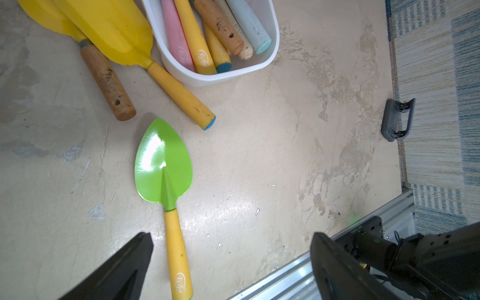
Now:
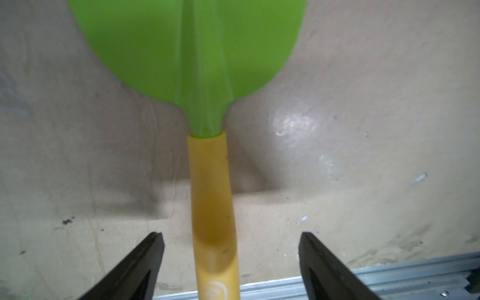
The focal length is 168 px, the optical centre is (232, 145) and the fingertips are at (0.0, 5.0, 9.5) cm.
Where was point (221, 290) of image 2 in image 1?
[182, 278]
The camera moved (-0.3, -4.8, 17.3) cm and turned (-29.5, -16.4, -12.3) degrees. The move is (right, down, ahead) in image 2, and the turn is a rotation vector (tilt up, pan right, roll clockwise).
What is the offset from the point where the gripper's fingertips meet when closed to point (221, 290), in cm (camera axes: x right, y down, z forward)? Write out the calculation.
Match in image 1: (182, 278)
Lens distortion: small
Without the rotation = (182, 278) rotated by (29.5, 16.4, 12.3) degrees = (224, 163)
Shift in y = 163 - 290 = -127 px
Pixels from centre = 163 - 145 = 18 px
Depth = (focal length × move down - pixels from centre × move ahead) / shift = (168 × (-4.8) - 18 × 17.3) / (-127) = (-806.4 - 311.4) / (-127) = -1117.8 / (-127) = 8.8 cm
Right of the camera ≈ -0.6 cm
Down from the camera ≈ 7.2 cm
Offset = (right, down, depth) - fingertips = (-0.6, 7.2, 8.8) - (0.0, 5.0, 9.5) = (-0.6, 2.2, -0.7) cm
Between the fingers? maybe
